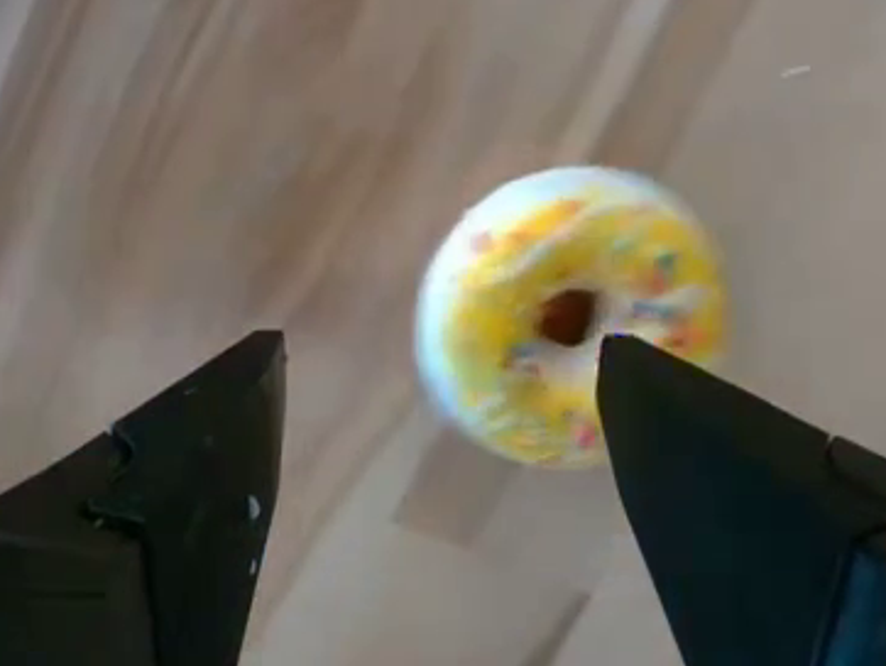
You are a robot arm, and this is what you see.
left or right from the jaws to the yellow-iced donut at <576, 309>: right
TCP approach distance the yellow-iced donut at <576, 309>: 30mm
